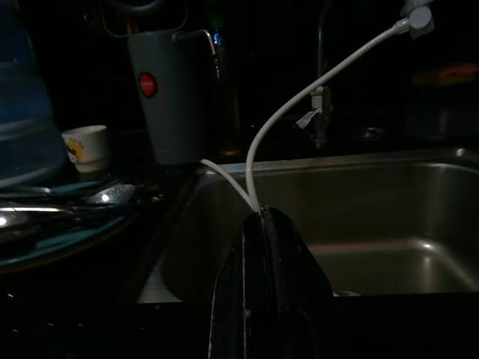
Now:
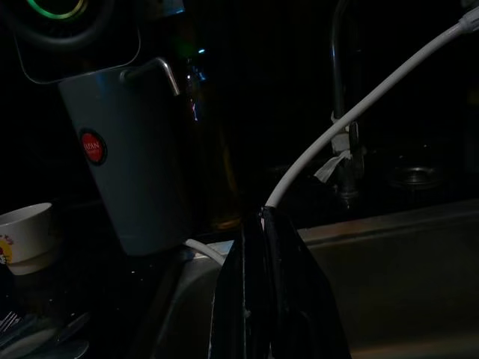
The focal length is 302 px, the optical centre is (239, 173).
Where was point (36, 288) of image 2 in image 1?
[99, 178]
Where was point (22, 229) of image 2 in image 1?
[90, 139]
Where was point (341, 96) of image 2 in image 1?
[322, 68]
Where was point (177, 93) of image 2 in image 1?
[214, 53]
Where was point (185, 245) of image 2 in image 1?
[201, 163]
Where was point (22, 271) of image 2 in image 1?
[85, 169]
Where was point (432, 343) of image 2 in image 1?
[361, 244]
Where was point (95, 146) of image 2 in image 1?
[150, 84]
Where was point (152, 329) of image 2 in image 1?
[182, 201]
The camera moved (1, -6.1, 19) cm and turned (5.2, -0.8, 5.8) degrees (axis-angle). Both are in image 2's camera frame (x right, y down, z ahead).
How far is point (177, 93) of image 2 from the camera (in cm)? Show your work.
In image 1: (214, 53)
Lens distortion: small
Corrected for the turn = (214, 53) rotated by (-5.2, 0.8, -5.8) degrees = (209, 87)
Shift in x = 209 - 177 = 32 px
Pixels from centre = 209 - 239 = -30 px
Depth = (focal length × move right - pixels from centre × move ahead) / shift = (302 × 1 - (-30) × 19) / 32 = (302 - (-570)) / 32 = 872 / 32 = 27.2 cm
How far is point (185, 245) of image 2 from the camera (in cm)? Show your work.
In image 1: (201, 163)
Lens distortion: small
Corrected for the turn = (201, 163) rotated by (-5.2, 0.8, -5.8) degrees = (206, 194)
Shift in y = 194 - 245 = -51 px
Pixels from centre = 194 - 173 = 21 px
Depth = (focal length × move down - pixels from centre × move ahead) / shift = (302 × (-6.1) - 21 × 19) / (-51) = (-1842.2 - 399) / (-51) = -2241.2 / (-51) = 43.9 cm
